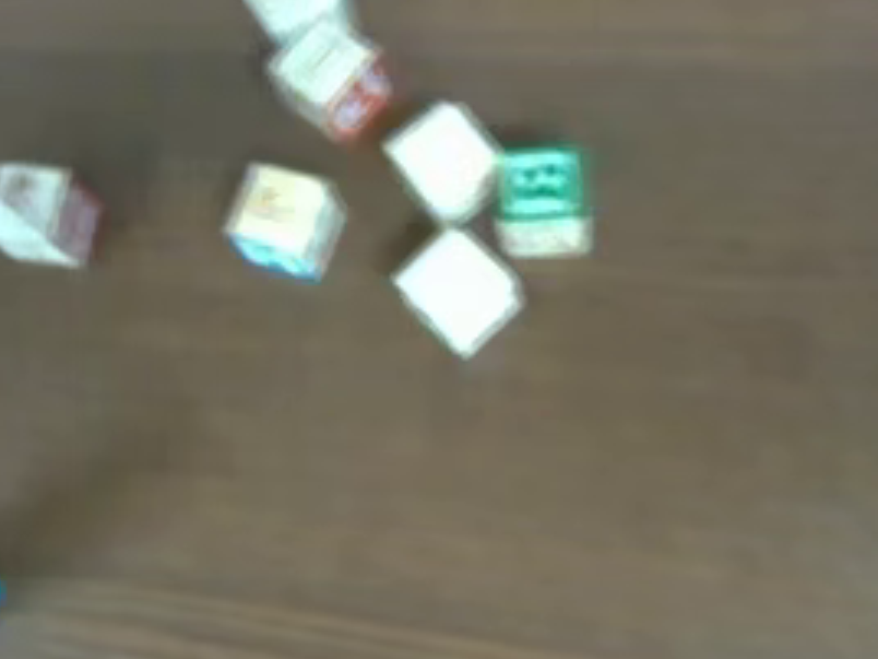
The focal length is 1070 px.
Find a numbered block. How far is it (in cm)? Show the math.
Position in the image: (40, 214)
Edges: (33, 259), (46, 168)
Size in pixels = sqrt((46 - 33)^2 + (259 - 168)^2) = 92 px
Actual size: about 3.7 cm
Depth = focal length * actual size / size in pixels = 1070 * 3.7 / 92 = 43.0 cm
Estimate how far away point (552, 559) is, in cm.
40.0
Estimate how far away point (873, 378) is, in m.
0.396
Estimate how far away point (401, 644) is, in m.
0.402
